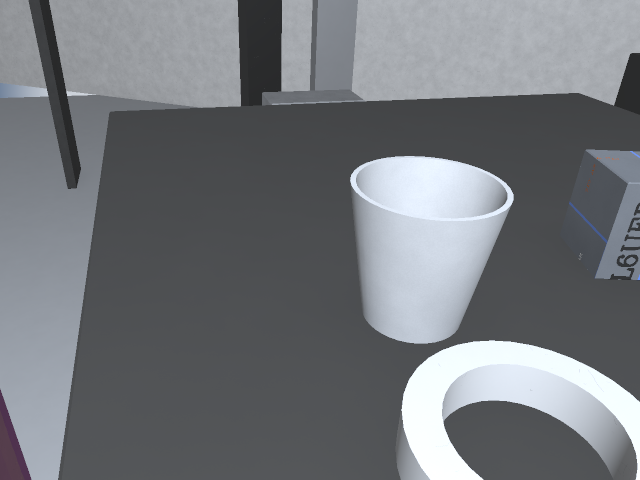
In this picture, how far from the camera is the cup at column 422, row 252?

Roughly 260 millimetres from the viewpoint.

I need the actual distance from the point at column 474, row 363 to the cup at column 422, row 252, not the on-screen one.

Around 58 millimetres.

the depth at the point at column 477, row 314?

326 millimetres, roughly.

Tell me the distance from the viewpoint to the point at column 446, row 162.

317 millimetres, roughly.

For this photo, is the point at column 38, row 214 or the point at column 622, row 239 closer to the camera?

Pretty sure it's the point at column 622, row 239.

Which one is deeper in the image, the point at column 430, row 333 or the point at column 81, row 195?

It's the point at column 81, row 195.

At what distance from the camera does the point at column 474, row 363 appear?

About 252 millimetres.

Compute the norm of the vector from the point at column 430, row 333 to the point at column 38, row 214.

It's about 2547 millimetres.

